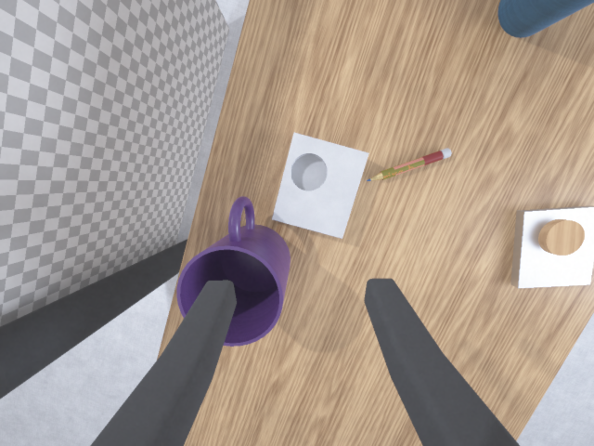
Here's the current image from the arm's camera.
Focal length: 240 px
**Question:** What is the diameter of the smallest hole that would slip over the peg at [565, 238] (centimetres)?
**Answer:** 4.0 centimeters.

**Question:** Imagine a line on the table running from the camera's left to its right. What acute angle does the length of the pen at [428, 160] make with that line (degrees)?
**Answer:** 19°.

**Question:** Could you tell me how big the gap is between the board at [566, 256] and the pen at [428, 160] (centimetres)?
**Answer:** 10.5 centimeters.

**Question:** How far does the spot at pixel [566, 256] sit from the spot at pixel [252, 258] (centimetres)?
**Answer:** 36.3 centimeters.

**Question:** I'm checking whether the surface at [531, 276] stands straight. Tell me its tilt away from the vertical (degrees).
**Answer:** 90°.

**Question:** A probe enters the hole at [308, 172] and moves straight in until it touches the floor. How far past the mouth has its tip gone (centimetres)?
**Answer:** 1.5 centimeters.

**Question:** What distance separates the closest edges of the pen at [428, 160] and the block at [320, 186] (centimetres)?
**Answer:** 1.2 centimeters.

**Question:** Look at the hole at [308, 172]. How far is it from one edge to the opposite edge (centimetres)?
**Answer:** 3.9 centimeters.

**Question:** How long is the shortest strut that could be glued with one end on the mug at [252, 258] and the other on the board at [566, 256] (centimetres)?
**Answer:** 26.7 centimeters.

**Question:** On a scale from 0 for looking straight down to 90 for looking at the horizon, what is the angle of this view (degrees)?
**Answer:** 10°.

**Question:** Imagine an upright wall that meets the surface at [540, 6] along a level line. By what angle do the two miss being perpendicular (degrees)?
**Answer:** 84°.

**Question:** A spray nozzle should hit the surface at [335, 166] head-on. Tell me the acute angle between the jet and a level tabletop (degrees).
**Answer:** 90°.

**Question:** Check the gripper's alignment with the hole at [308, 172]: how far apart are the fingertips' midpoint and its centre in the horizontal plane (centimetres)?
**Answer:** 4.8 centimeters.

